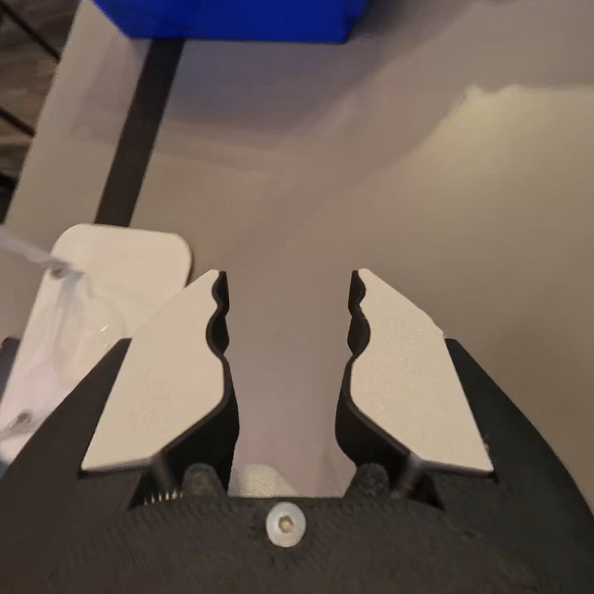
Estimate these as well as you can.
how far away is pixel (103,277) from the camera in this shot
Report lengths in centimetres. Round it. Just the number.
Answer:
29
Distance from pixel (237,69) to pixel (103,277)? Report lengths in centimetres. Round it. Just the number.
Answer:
23
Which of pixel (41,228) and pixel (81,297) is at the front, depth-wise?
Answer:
pixel (81,297)
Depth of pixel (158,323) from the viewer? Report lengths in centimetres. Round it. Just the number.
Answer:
9
